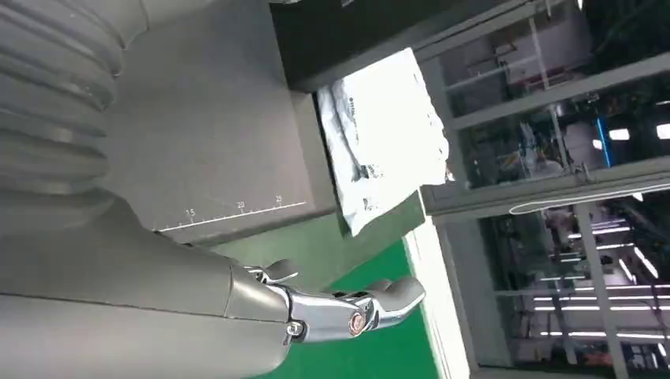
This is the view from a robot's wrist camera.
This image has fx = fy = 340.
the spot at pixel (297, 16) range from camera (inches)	14.8
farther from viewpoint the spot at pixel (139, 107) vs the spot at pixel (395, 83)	spot at pixel (395, 83)
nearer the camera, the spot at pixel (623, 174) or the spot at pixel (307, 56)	spot at pixel (307, 56)
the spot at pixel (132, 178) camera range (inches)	9.1
